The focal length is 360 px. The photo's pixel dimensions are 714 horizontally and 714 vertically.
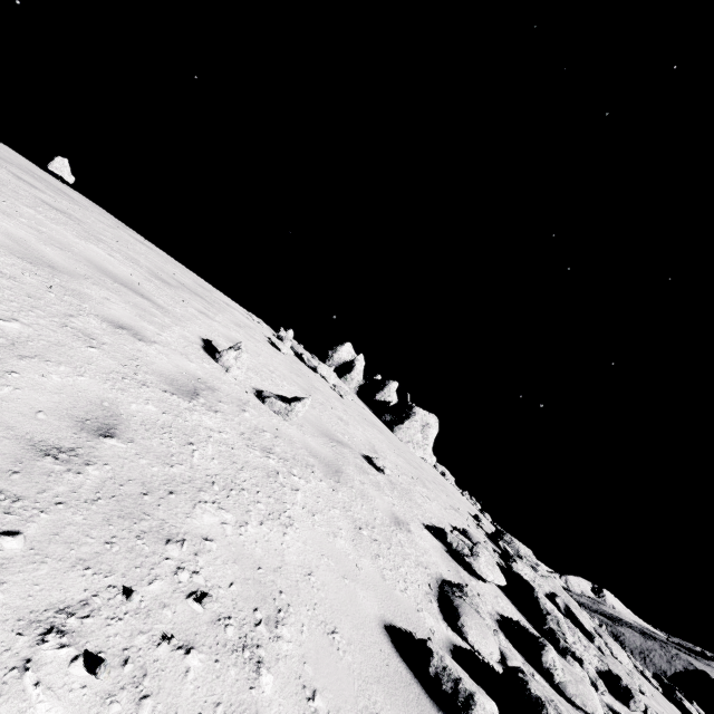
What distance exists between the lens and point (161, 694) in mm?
1208

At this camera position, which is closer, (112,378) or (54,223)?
(112,378)

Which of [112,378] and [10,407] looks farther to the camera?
[112,378]

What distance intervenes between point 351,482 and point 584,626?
6.66 m

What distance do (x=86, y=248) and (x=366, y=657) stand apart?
6.80 meters

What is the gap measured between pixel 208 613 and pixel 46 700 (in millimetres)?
660

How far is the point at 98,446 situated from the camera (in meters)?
2.04

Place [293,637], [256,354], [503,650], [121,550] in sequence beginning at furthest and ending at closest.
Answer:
[256,354] → [503,650] → [293,637] → [121,550]

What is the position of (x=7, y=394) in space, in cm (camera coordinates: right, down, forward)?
(-186, 20, 190)

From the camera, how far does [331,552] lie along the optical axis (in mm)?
2861

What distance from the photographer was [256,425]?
422 cm

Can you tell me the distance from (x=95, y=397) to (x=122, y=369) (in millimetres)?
688

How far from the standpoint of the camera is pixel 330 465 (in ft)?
16.2

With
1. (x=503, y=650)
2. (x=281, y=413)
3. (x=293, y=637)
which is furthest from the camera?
(x=281, y=413)

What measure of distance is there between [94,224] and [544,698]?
10.9 metres

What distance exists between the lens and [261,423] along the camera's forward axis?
4.43 meters

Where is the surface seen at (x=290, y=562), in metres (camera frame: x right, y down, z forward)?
(-0.44, 1.36, 2.36)

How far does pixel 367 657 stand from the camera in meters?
2.08

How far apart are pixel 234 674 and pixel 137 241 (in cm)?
1217

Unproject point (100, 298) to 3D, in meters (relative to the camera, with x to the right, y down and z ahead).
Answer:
(-3.05, -0.70, 4.26)

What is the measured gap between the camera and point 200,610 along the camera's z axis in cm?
159

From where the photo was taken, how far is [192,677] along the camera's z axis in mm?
1323

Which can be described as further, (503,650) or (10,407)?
(503,650)
